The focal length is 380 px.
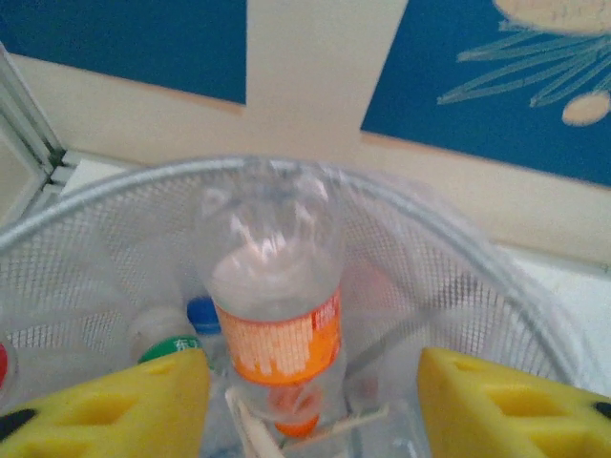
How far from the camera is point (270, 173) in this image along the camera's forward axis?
0.177 m

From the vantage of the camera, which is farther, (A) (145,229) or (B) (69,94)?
(B) (69,94)

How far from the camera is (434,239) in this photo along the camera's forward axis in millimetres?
177

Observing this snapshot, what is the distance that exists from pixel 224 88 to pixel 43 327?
0.288 m

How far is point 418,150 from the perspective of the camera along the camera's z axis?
0.412 m

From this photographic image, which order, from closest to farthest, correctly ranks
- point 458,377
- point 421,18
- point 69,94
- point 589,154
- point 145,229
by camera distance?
point 458,377, point 145,229, point 421,18, point 589,154, point 69,94

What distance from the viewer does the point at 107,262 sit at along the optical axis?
182 millimetres

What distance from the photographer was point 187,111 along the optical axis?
41.6 cm

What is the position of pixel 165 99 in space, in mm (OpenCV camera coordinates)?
(-153, -140, 406)

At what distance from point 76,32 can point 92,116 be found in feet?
0.382

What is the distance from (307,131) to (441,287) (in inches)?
10.74

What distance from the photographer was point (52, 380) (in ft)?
0.546

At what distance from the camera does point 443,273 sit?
0.184m

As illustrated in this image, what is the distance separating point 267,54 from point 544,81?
0.798 feet

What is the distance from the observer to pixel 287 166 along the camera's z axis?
0.179m

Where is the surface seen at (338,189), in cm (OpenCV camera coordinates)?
(1.5, -1.9, 17.9)

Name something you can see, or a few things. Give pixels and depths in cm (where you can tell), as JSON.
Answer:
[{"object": "bin", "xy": [458, 248], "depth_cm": 17.5}, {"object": "orange-labelled bottle", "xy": [282, 316]}]

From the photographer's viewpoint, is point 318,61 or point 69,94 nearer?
point 318,61
